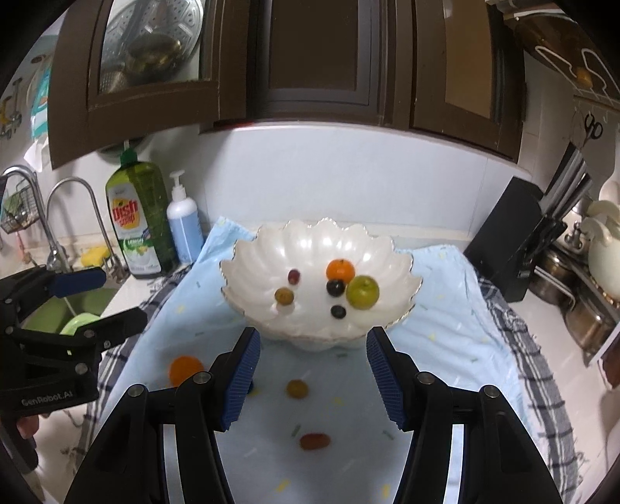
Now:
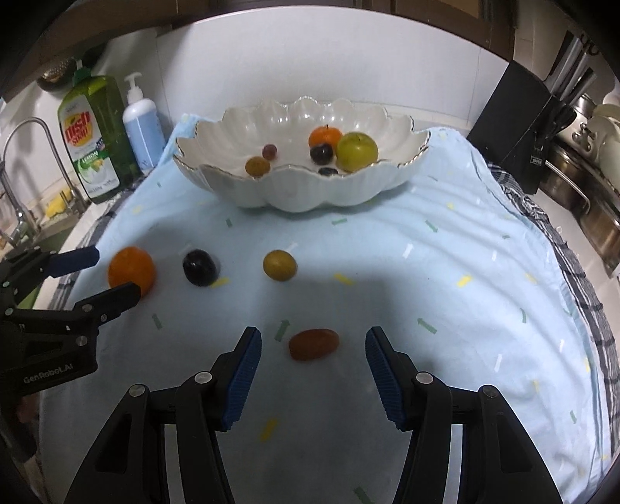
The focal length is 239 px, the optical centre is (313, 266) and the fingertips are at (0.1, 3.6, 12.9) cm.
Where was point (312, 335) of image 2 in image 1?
[316, 436]
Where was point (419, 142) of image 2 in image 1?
[412, 289]
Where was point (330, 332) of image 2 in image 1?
[327, 436]
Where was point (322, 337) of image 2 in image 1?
[322, 438]
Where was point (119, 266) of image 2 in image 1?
[179, 371]
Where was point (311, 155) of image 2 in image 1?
[327, 287]
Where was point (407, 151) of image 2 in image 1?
[403, 294]
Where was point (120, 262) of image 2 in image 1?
[180, 368]
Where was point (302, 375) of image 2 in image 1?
[307, 458]
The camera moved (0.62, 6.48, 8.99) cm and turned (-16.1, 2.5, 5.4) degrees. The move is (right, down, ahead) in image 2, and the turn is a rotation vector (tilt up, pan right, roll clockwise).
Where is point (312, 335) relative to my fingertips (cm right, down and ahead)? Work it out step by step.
Same point in image 1: (316, 436)
Lens distortion: too large to triangulate
Depth: about 13.3 cm
Right of the camera = (x - centre x) * depth / focal length = (312 - 313) * 13.3 / 239 = -0.1 cm
Down from the camera = (y - centre y) * depth / focal length = (335 - 266) * 13.3 / 239 = 3.8 cm
From the fingertips = (right, down, depth) - fingertips = (-0.1, 3.8, 13.3) - (0.1, 3.6, 12.9) = (-0.2, 0.2, 0.4) cm
Would the fingertips close on that exact spot? yes
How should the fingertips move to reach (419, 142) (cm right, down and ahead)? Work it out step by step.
Same point in image 1: (412, 289)
Lens distortion: too large to triangulate
Depth: about 20.9 cm
Right of the camera: about 11.2 cm
Down from the camera: about -13.1 cm
From the fingertips = (right, down, depth) - fingertips = (11.2, -13.1, 20.9) - (0.1, 3.6, 12.9) = (11.1, -16.7, 8.0) cm
Would the fingertips close on that exact spot? no
